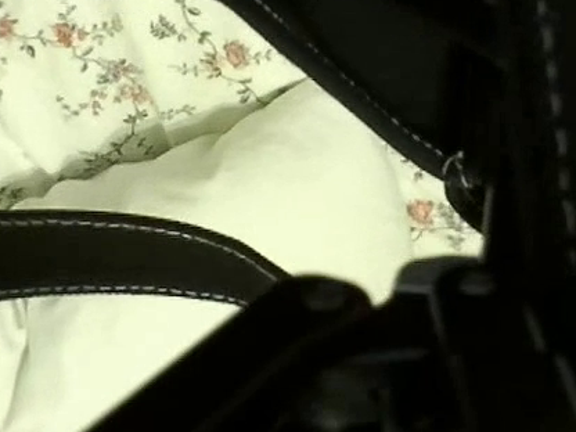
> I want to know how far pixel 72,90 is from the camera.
Approximately 75.8 cm.
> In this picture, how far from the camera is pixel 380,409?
Approximately 12.3 cm.
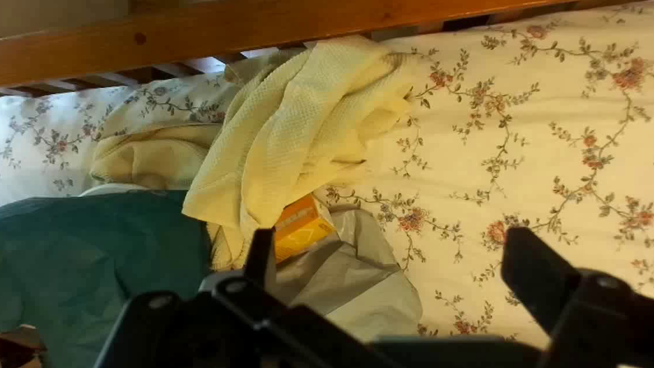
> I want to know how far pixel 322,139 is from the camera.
Approximately 49.6 cm.
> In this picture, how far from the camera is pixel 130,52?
Approximately 60.8 cm.
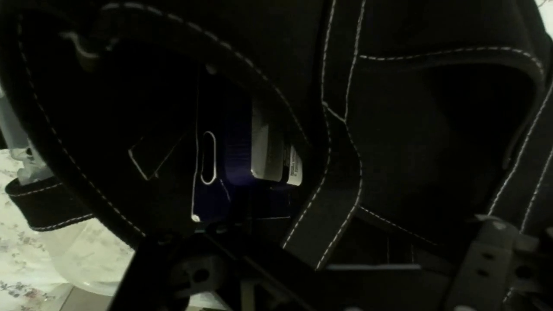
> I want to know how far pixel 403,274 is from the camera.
Approximately 9.3 cm.
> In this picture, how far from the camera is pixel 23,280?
Approximately 71.9 cm.
